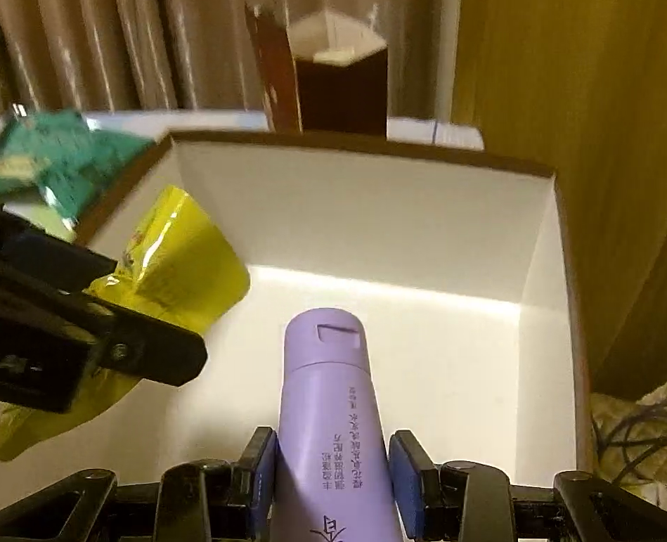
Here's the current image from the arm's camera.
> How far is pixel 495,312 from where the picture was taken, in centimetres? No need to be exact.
35 cm
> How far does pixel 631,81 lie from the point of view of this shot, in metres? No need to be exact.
0.46 m
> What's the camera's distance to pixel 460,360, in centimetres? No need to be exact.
33 cm
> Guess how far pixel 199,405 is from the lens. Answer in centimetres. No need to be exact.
31 cm
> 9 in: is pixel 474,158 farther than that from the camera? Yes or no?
Yes
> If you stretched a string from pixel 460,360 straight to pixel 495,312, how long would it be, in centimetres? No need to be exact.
5 cm
